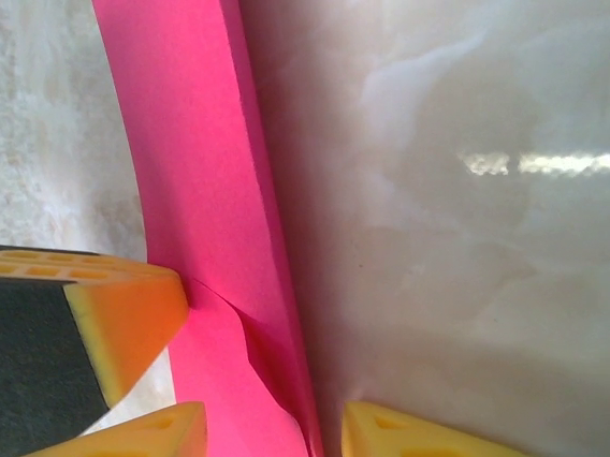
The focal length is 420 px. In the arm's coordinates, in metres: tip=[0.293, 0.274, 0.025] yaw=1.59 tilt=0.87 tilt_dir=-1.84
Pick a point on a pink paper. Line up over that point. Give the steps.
Pink paper: pixel (178, 59)
Spot straight below the gripper: (307, 404)
Error right in the picture ≈ -0.038 m
Error up in the picture ≈ 0.081 m
Picture right, in the arm's axes = (cos(yaw), sin(yaw)) = (cos(1.59), sin(1.59)) = (-0.019, 1.000)
Picture up, in the arm's axes = (-sin(yaw), cos(yaw)) = (-1.000, -0.019)
Move = error right * picture right + error up * picture up = -0.038 * (-0.019, 1.000) + 0.081 * (-1.000, -0.019) = (-0.080, -0.040) m
Target = tip + move = (0.293, 0.274) + (-0.080, -0.040) = (0.213, 0.234) m
Distance to move = sqrt((-0.080)^2 + (-0.040)^2) = 0.089 m
Lined up to begin with (within 0.02 m)? 0.089 >= 0.02, so no
